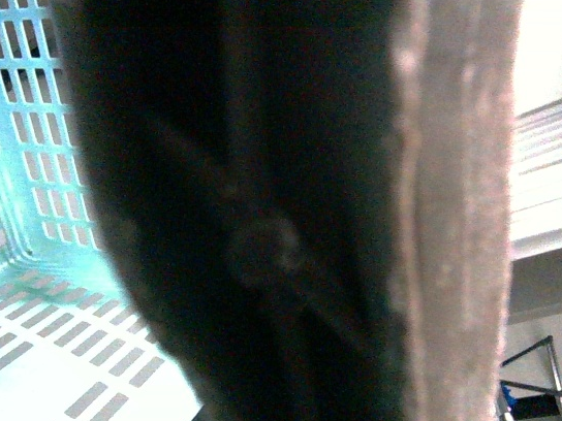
Distance between the point at column 17, row 218 and the point at column 61, row 354 please
Report lengths in cm.
Answer:
That's roughly 12.8 cm.
Say the depth of the point at column 8, row 250. Report lengths in cm.
Answer:
It's roughly 32.0 cm from the lens.
camera to the point at column 51, row 138 distance pls
Report lengths in cm.
Answer:
Depth: 29.5 cm.
Based on this photo, what's the distance between the point at column 51, row 138 and the point at column 8, row 250 in cm?
Answer:
~10.0 cm
what is distance of the point at column 24, row 10 to the camera
Report lengths in cm.
Answer:
Around 26.8 cm.
Please report the distance between the lens and the point at column 12, row 70. Report lengths in cm.
Answer:
27.9 cm.
